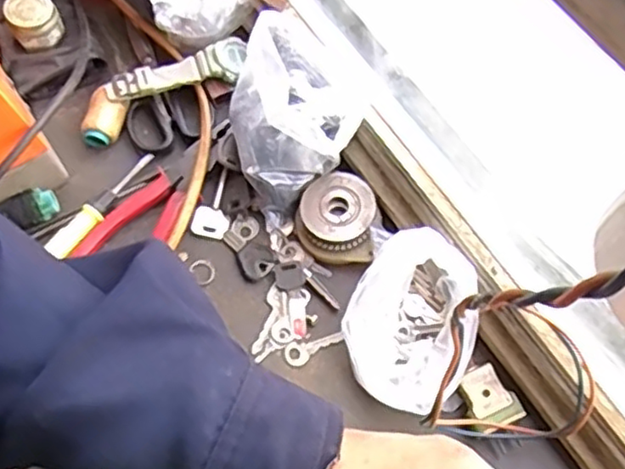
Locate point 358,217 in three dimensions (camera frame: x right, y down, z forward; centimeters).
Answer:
(3.4, -1.3, 49.1)

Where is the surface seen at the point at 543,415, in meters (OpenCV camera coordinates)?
(0.151, 0.119, 0.430)

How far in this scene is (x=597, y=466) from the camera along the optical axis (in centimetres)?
41.9

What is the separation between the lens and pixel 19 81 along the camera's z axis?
0.54 metres

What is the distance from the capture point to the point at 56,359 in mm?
266

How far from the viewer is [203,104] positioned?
54.0 cm

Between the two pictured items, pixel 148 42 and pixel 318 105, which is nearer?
pixel 318 105

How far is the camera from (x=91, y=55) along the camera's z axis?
1.765 ft

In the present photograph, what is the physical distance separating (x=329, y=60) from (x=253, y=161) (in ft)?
0.30

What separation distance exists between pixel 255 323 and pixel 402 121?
0.18 metres

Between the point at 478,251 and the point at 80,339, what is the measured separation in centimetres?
27.0

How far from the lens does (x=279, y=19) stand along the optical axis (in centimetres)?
45.2

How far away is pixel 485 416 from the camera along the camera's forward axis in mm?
439

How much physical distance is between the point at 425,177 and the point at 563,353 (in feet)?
0.48

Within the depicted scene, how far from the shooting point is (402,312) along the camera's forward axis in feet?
1.58

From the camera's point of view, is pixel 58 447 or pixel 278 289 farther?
pixel 278 289

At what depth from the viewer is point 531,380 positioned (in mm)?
439

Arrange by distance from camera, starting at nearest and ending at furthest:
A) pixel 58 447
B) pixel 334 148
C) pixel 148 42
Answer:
pixel 58 447 < pixel 334 148 < pixel 148 42

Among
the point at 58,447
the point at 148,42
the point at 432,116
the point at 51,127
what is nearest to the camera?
the point at 58,447

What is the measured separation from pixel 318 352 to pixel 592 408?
0.612ft

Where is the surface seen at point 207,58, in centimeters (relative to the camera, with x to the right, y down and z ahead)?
(-8.3, -14.1, 53.6)

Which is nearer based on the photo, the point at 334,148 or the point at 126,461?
the point at 126,461

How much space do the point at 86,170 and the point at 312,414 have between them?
0.33 m
